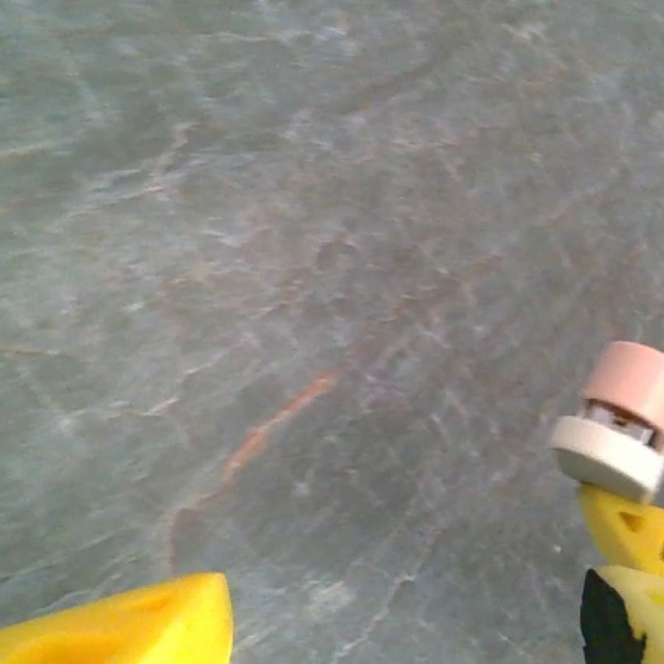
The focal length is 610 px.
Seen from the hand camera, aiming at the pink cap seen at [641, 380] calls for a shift up.
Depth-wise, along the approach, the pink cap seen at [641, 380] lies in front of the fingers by 5 cm.
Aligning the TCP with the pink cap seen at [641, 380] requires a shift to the right.
